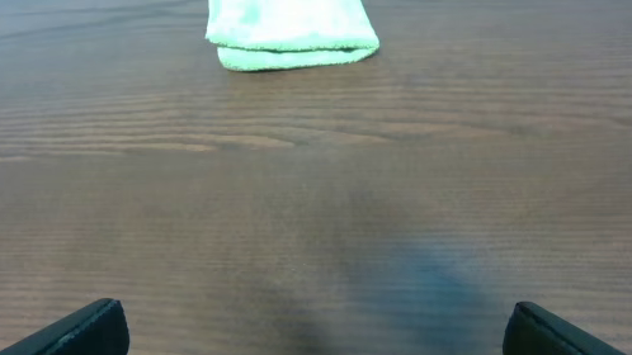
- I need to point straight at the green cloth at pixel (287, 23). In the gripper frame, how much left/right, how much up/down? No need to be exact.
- left: 0.02 m and up: 0.03 m
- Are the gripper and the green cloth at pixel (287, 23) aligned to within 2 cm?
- no
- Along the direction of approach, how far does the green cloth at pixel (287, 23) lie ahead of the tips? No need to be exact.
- 0.33 m
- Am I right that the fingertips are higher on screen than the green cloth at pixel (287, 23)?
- no
